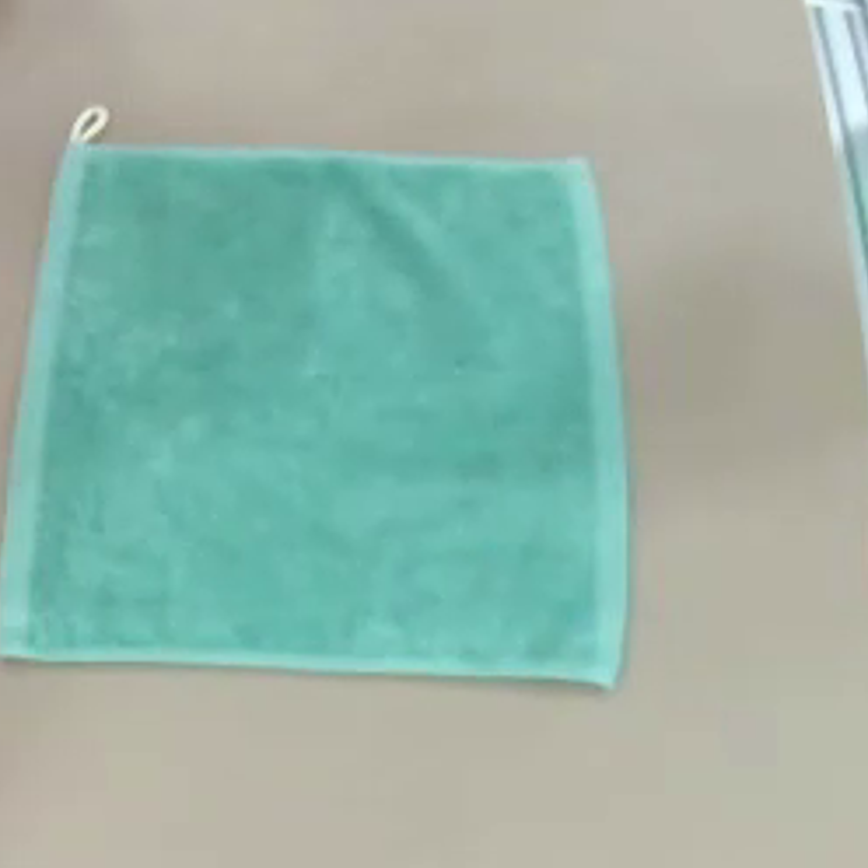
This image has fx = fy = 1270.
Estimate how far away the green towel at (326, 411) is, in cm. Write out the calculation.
Actual size ≈ 34.7 cm
Opposite edges: (22, 397), (620, 425)
Apparent size = √((620 − 22)² + (425 − 397)²) = 599 px
Depth = focal length × actual size / apparent size = 1270 × 34.7 / 599 = 73.6 cm
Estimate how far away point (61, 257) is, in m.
0.758
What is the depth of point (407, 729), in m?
0.658
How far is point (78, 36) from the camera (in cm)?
81.5
